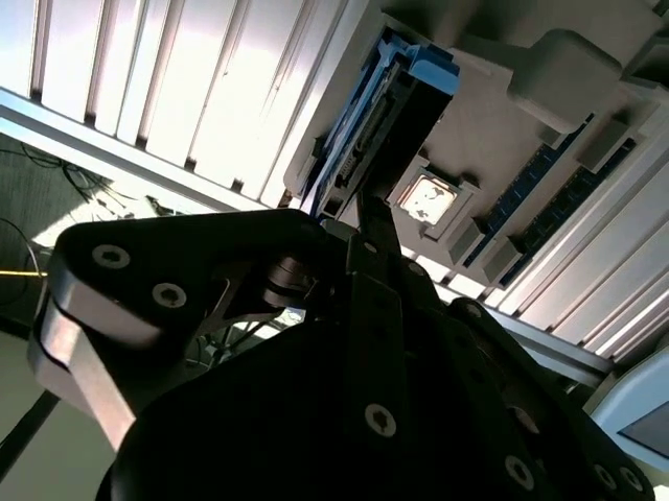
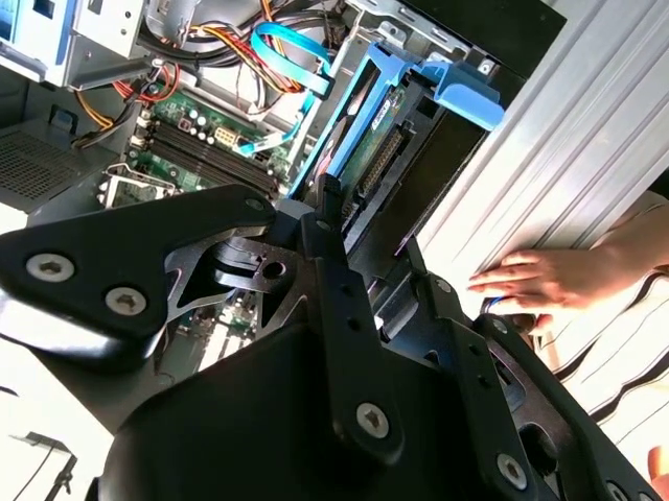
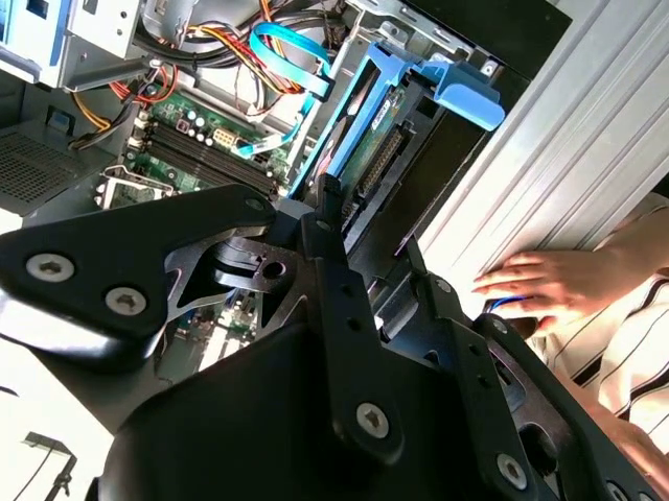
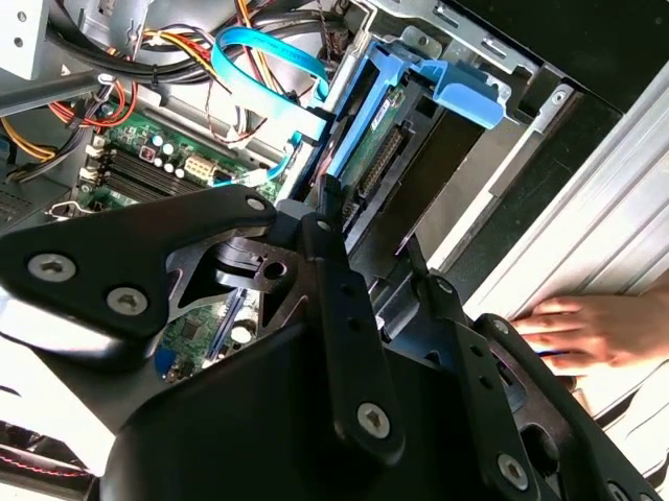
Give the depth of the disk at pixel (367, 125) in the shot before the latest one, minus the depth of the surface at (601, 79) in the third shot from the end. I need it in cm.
-24.1 cm.
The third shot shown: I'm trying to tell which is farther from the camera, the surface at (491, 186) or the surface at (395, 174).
The surface at (491, 186).
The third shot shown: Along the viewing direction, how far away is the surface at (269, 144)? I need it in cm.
36.0 cm.
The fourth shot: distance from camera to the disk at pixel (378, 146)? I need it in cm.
14.1 cm.
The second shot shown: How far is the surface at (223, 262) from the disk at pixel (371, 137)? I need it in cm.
7.7 cm.
